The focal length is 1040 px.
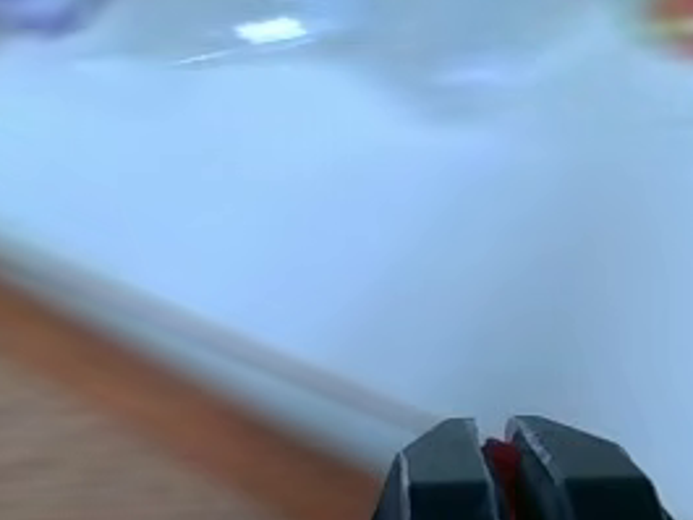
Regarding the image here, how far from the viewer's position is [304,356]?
23.4 centimetres

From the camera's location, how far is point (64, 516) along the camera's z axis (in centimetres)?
19.7

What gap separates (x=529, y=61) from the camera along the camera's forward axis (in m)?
0.309

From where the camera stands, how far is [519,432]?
0.090 meters

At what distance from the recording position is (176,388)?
21.7cm

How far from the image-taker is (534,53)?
31.2 cm

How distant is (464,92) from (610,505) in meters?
0.238

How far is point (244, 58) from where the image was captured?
31.6 centimetres

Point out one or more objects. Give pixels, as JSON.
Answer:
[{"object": "small red pushpin", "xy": [498, 463]}]

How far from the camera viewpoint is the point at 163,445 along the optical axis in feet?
0.683

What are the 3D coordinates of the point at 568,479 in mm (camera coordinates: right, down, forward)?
(17, 16, 75)

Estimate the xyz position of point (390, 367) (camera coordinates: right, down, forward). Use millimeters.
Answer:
(10, 24, 231)
